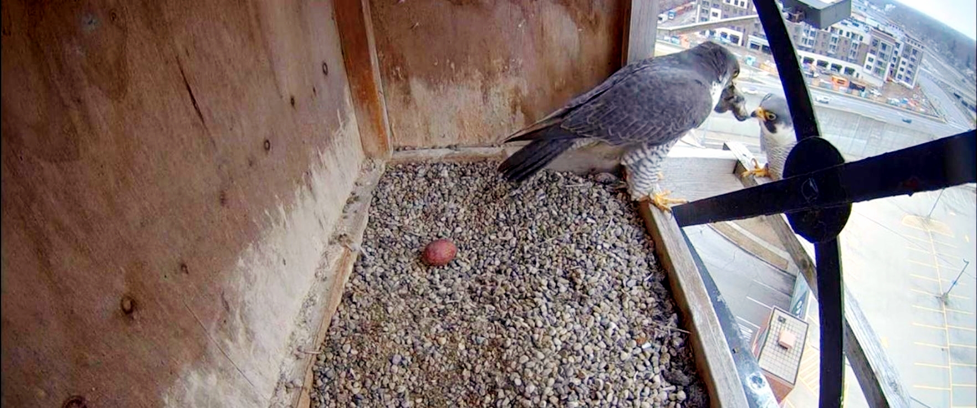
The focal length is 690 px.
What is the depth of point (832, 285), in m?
0.968
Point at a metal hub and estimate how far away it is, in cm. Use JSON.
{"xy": [812, 189], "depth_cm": 89.3}
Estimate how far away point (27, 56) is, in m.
0.708
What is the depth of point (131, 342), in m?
0.830
